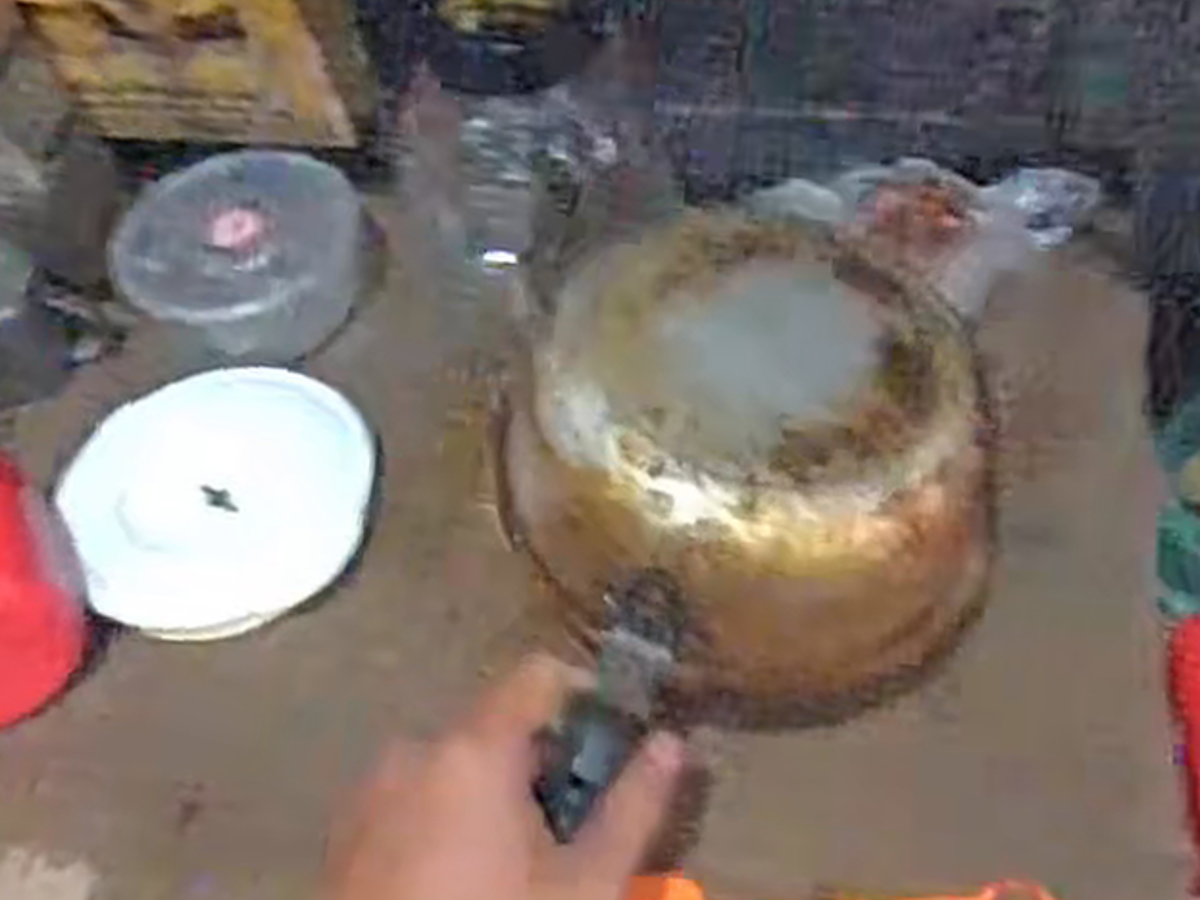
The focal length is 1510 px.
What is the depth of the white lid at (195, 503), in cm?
66.2
